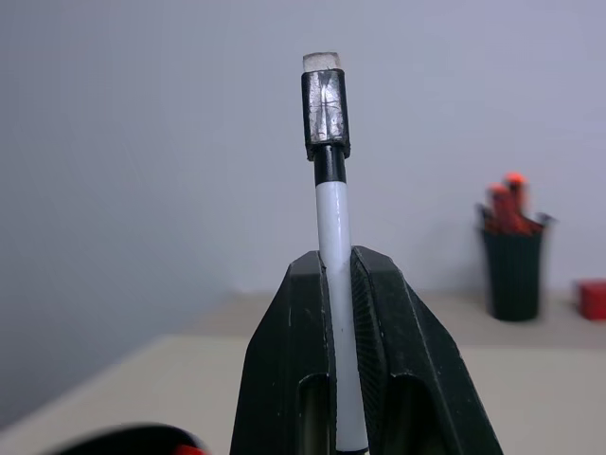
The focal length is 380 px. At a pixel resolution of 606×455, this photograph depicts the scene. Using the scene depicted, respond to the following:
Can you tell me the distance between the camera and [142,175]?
0.76 m

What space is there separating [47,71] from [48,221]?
32.3 cm

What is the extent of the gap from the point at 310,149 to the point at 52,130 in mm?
894

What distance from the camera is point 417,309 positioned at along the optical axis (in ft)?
0.23

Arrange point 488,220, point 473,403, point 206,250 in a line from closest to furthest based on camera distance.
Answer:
point 473,403 → point 488,220 → point 206,250

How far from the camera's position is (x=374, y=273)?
0.08 metres

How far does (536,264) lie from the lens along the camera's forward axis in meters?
0.47

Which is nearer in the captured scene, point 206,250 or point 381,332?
point 381,332

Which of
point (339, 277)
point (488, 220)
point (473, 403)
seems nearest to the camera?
point (473, 403)

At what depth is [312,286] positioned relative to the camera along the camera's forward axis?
7.5cm

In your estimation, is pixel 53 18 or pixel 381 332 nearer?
pixel 381 332

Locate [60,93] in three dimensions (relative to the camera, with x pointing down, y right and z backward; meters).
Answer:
(-0.285, -0.512, -0.775)

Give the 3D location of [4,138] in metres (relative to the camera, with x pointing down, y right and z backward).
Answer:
(-0.204, -0.677, -0.834)

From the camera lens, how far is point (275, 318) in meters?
0.07

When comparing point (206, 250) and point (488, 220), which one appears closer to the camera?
point (488, 220)

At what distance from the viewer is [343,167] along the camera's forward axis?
0.11m

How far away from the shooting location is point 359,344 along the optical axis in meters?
0.08

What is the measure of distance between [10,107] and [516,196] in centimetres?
99.9

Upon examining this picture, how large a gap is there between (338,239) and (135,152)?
761 mm

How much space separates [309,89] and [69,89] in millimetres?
857

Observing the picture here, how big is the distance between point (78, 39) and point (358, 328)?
91.9 cm

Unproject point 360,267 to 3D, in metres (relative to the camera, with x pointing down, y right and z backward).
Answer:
(0.009, 0.012, -0.084)

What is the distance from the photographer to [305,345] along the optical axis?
0.201ft
